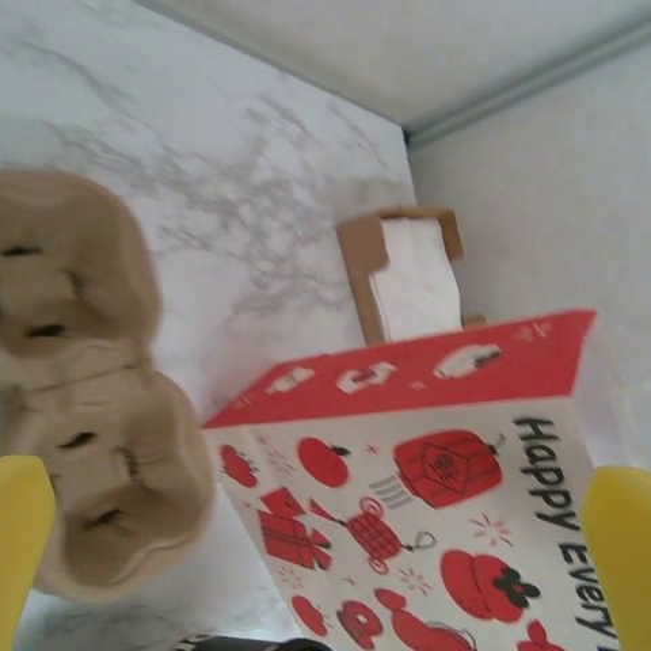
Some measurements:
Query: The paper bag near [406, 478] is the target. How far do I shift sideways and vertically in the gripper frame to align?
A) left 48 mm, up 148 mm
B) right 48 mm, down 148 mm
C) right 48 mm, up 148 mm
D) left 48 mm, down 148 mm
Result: B)
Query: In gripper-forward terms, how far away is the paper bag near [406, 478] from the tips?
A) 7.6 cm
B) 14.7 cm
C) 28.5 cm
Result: B)
